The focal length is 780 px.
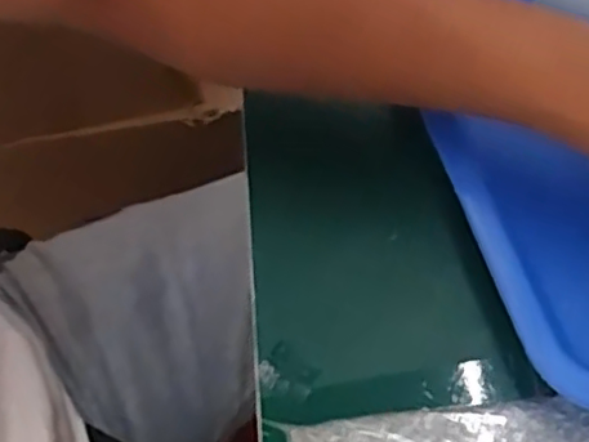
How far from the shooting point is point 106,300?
1.674ft

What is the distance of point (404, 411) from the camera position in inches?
12.67

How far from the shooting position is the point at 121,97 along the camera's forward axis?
0.787m

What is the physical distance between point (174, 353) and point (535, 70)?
328 mm

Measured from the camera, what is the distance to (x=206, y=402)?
0.536 meters

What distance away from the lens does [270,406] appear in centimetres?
33.3

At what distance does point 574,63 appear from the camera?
27.2 cm

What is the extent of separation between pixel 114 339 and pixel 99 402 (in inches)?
1.48

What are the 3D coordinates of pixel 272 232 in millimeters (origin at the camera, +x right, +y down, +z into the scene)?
(-9, 5, 373)

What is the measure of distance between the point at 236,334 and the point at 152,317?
0.062 m

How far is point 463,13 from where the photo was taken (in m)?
0.296

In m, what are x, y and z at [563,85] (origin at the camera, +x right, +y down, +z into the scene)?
(0.100, -0.050, 0.275)

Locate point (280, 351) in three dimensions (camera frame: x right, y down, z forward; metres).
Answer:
(-0.005, 0.056, 0.343)

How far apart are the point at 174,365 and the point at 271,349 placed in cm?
19.7

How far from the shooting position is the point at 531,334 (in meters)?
0.301

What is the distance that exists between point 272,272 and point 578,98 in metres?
0.161

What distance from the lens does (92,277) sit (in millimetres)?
524

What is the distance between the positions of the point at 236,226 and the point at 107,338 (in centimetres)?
11.7
